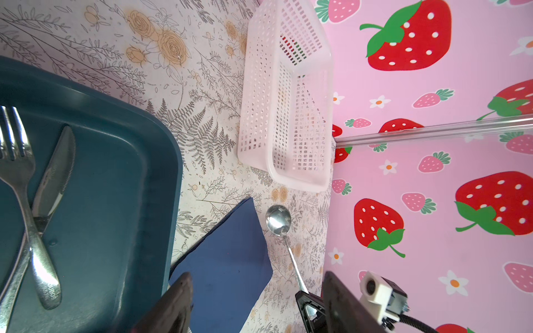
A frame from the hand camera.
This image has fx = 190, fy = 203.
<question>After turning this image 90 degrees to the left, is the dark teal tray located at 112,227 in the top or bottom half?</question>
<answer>Bottom.</answer>
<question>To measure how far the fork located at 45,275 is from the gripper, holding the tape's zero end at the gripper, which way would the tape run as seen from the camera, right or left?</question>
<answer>Left.</answer>
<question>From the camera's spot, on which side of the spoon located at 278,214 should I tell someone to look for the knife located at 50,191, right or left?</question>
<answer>Left.</answer>
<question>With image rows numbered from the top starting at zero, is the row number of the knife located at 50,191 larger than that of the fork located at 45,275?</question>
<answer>No.</answer>
